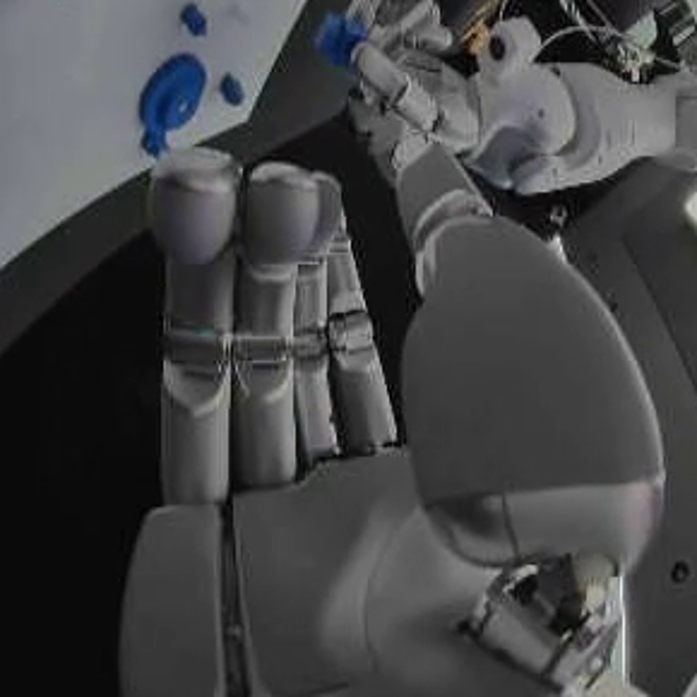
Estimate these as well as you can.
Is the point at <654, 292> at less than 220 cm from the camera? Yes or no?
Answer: yes
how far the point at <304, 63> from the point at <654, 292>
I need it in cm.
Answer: approx. 200.6 cm
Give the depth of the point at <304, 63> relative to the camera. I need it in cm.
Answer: approx. 36.3 cm
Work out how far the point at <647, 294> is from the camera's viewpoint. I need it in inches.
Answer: approx. 52.0 in
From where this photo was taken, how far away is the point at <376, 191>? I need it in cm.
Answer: approx. 119.0 cm
